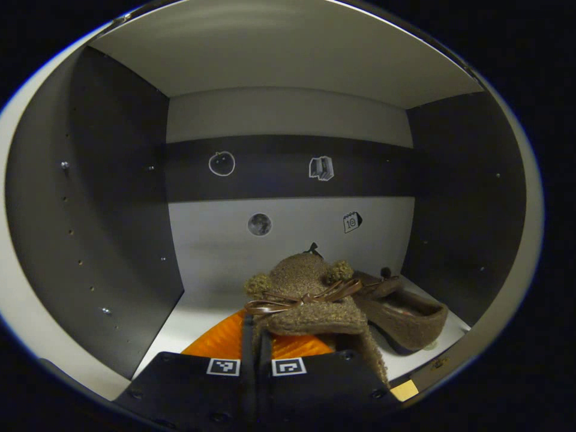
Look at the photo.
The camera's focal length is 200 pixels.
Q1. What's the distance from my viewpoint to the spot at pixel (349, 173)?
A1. roughly 34.1cm

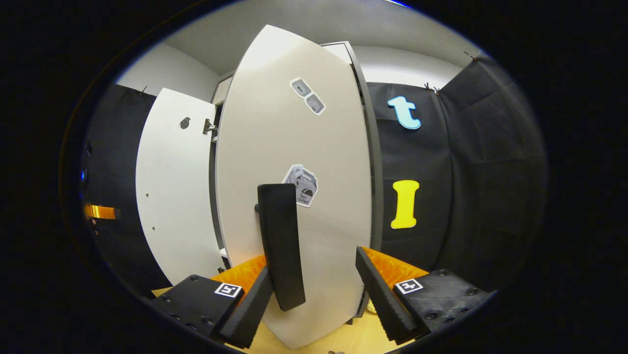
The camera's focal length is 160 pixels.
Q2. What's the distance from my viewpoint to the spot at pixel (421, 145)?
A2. roughly 73.8cm

